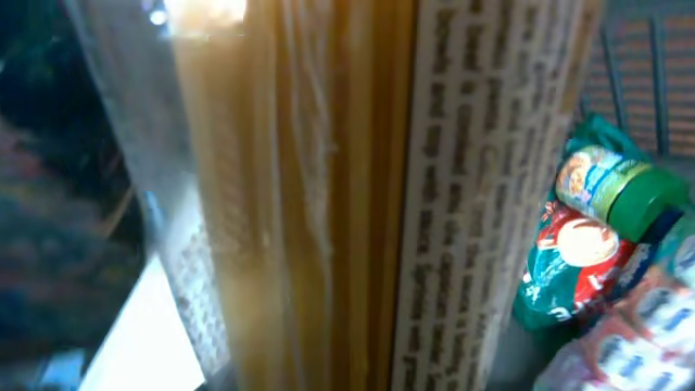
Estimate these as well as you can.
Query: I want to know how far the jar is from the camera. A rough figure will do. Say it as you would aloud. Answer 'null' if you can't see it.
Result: Thirty-two centimetres.
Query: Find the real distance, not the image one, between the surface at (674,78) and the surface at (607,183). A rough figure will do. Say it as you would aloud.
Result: Ten centimetres.
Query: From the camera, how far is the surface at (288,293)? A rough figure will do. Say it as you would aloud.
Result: Six centimetres.
